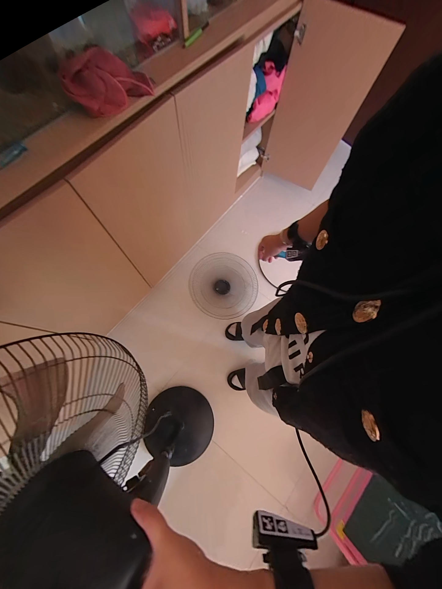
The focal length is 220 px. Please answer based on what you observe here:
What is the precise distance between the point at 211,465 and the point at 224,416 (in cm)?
22.2

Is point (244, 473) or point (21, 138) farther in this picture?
point (244, 473)

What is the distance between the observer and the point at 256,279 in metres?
1.413

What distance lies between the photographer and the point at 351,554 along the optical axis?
2.674ft

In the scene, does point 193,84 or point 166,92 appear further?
point 193,84

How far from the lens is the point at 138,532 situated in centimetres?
22.0

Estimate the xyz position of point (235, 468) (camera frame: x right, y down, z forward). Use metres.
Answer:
(0.072, 0.866, 1.081)

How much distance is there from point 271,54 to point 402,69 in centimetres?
59.6

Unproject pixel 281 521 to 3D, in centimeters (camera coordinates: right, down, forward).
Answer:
(7.3, 27.2, 26.0)

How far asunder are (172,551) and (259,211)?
1717 mm

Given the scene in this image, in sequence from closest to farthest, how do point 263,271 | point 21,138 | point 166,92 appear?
point 21,138, point 166,92, point 263,271

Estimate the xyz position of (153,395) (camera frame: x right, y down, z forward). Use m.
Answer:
(-0.348, 0.520, 1.120)

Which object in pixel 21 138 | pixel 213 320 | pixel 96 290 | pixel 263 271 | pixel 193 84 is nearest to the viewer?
pixel 21 138

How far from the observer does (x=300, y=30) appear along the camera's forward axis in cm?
103.5

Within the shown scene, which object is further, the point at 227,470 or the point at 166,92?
the point at 227,470

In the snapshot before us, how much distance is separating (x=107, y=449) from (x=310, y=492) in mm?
1194

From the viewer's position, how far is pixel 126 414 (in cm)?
35.7

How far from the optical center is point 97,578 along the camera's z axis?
0.192 metres

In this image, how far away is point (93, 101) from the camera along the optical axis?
1.636ft

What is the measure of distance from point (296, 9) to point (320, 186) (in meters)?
0.877

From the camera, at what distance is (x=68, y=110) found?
1.709 feet

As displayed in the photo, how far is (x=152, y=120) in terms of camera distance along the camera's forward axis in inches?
27.24

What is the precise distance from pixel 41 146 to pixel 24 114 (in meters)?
0.063
